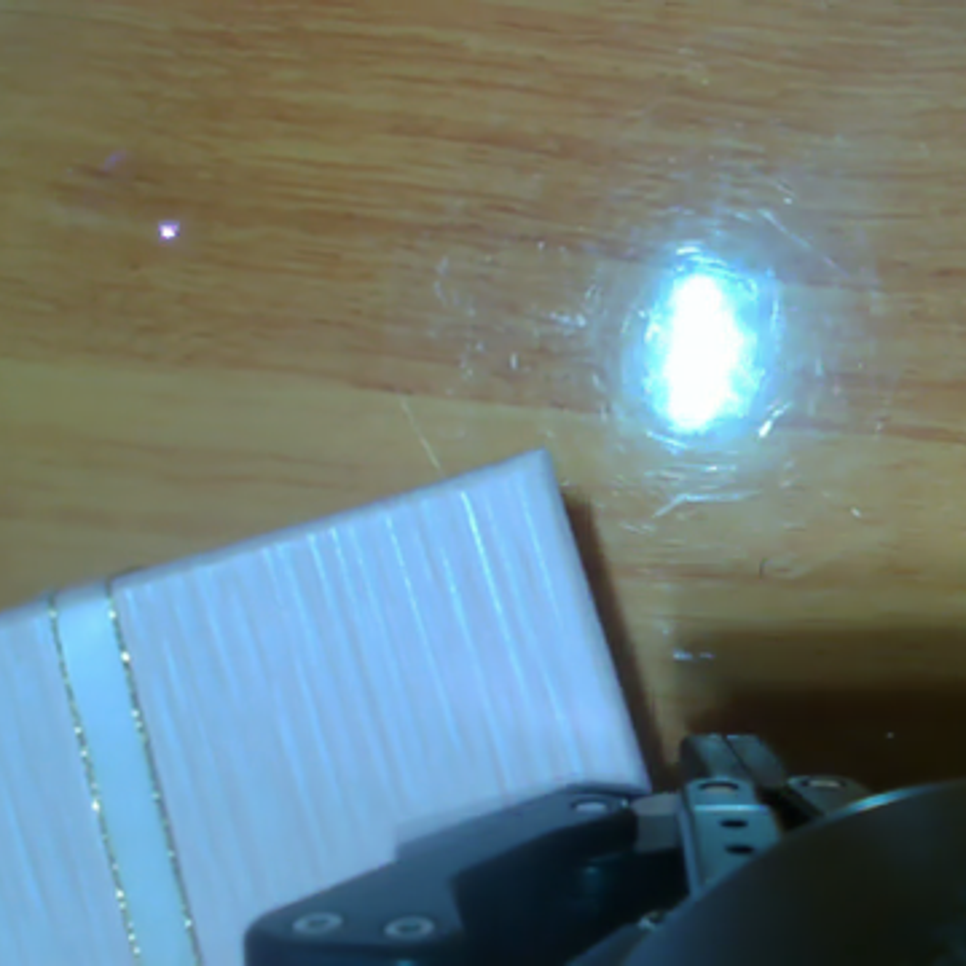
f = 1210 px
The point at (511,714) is 8.1 cm above the table.
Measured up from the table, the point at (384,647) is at 8.1 cm.
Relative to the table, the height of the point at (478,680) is 8.1 cm.
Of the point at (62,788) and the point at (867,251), the point at (62,788) is higher.
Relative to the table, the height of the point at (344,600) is 8.1 cm.
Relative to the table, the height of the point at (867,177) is 0.0 cm.
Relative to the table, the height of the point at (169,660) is 8.4 cm.
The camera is 26.5 cm above the table.
